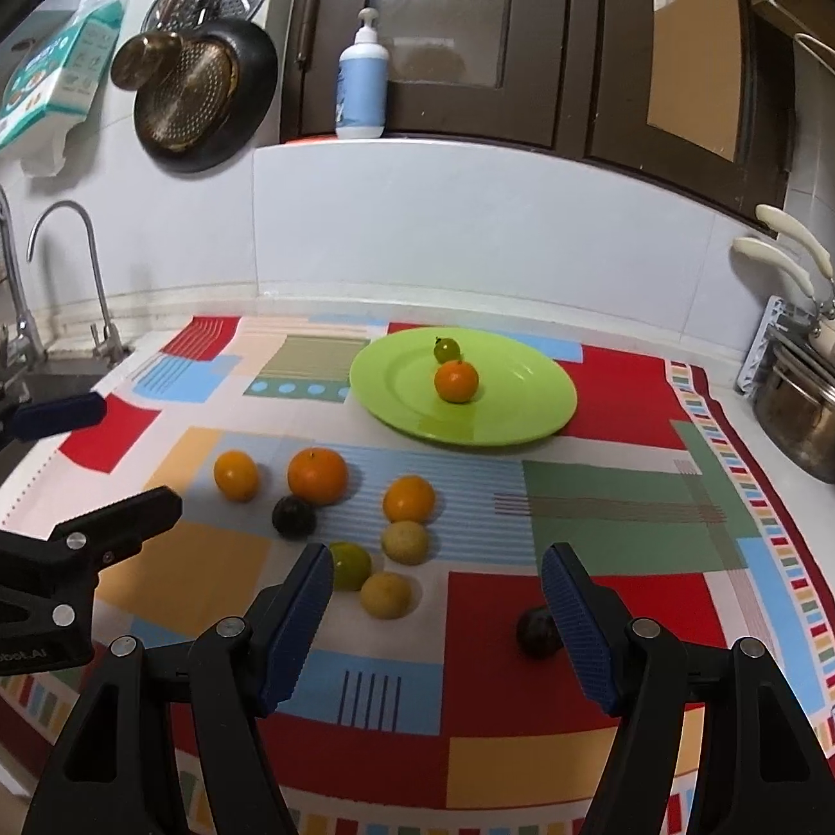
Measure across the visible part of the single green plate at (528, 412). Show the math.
True size ≈ 21.3 cm
Edge pixels: (350, 371), (576, 403)
Apparent size = √((576 - 350)² + (403 - 371)²) = 228 px
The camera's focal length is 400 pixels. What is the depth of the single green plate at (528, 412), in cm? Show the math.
Depth = focal length × true size / apparent size = 400 × 21.3 / 228 = 37.4 cm
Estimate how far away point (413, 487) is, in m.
0.240
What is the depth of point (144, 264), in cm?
42.6
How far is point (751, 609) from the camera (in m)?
0.199
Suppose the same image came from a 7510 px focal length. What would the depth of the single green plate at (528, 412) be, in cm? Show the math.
Depth = focal length × true size / apparent size = 7510 × 21.3 / 228 = 701.6 cm
